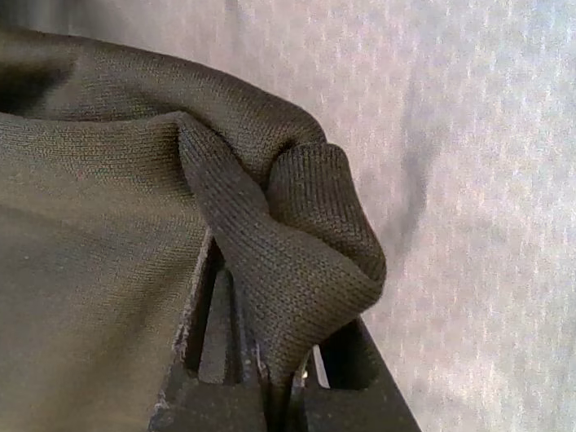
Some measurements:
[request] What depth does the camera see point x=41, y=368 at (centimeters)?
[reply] 16.5 centimeters
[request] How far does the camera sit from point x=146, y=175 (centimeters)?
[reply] 14.9 centimeters
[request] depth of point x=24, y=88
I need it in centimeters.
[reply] 15.5 centimeters
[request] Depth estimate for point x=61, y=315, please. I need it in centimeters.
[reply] 16.1 centimeters
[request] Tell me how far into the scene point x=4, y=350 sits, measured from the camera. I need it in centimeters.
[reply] 16.6 centimeters
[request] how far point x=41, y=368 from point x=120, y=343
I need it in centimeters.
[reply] 3.0 centimeters
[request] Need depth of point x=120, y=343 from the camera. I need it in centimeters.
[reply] 16.3 centimeters
